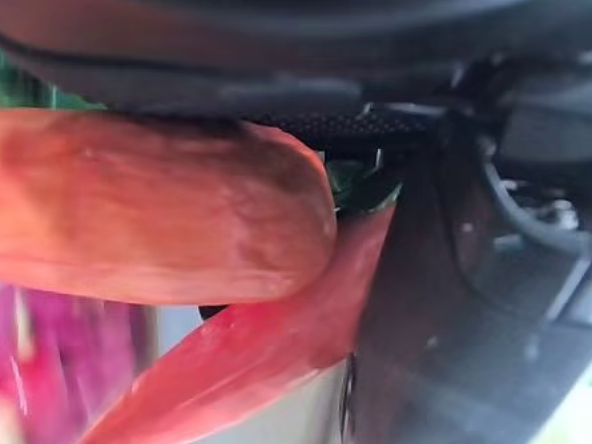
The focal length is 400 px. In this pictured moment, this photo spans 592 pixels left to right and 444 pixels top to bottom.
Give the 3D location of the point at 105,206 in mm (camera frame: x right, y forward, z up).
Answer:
(-40, 89, 3)

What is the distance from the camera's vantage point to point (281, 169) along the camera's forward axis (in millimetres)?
89

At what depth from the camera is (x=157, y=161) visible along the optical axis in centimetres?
8.7

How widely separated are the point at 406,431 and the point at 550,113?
0.217 ft

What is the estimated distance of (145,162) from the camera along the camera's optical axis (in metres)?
0.088

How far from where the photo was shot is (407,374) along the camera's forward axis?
7.6cm

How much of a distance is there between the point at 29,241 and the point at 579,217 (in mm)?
105

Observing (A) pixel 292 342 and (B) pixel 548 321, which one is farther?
(A) pixel 292 342

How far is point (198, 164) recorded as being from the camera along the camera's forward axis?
8.7cm

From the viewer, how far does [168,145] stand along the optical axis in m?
0.086

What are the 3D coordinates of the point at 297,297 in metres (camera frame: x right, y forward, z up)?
(0.000, 0.099, -0.019)

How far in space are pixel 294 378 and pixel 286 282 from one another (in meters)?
0.028

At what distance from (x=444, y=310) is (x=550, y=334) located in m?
0.016

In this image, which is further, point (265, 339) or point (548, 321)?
point (265, 339)

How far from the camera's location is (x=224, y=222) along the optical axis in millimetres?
89

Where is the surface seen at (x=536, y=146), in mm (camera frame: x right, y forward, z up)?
(36, 60, 11)

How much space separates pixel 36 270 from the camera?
0.092 m

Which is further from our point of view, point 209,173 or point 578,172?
point 209,173

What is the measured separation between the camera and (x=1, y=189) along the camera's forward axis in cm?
8.9

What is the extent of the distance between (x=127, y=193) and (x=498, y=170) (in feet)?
0.238
